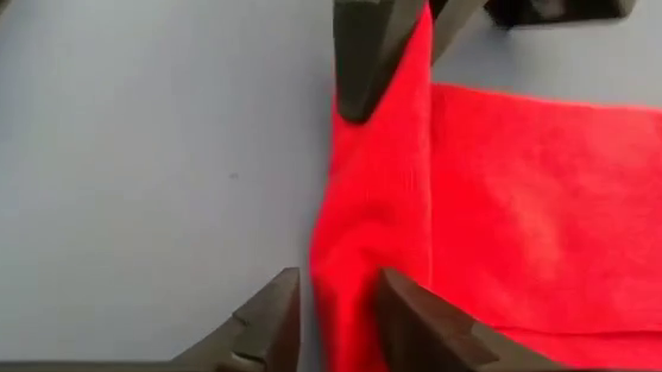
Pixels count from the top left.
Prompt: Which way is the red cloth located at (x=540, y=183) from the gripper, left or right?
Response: right

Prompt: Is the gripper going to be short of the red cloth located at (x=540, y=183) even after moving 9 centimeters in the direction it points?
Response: Nope.

